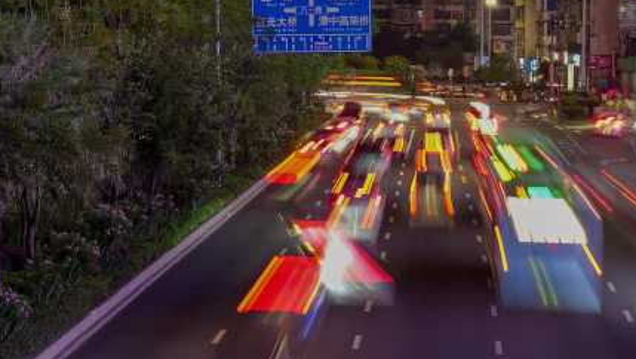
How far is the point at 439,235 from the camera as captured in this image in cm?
3655

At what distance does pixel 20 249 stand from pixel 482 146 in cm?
4023

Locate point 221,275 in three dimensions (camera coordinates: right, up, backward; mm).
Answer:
(-2376, -2359, -30484)

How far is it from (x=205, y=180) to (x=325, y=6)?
8.93 m

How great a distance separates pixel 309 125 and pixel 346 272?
45.6 m

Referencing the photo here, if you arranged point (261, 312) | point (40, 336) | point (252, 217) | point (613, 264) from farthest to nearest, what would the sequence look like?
point (252, 217)
point (613, 264)
point (261, 312)
point (40, 336)

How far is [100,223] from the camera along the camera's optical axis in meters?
33.3

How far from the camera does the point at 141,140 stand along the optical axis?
37.6 meters

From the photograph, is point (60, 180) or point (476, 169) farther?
point (476, 169)

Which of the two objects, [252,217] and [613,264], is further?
[252,217]

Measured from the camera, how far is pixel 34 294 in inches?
950

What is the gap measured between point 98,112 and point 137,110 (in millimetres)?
8088

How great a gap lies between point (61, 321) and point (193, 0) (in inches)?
1299

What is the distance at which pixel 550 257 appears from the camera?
32.6 m

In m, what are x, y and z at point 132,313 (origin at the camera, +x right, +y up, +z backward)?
(-3.90, -2.82, -26.05)

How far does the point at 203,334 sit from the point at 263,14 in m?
24.5

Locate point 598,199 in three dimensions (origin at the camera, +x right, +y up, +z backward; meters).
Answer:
(10.35, -0.74, -45.16)

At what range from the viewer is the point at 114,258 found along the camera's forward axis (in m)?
28.7

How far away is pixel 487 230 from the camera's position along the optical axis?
1479 inches

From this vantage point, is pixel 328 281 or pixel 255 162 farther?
pixel 255 162

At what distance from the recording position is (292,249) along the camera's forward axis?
112 ft

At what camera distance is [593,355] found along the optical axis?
22.1m

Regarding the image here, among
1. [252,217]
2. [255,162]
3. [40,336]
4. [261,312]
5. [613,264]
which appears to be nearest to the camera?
[40,336]
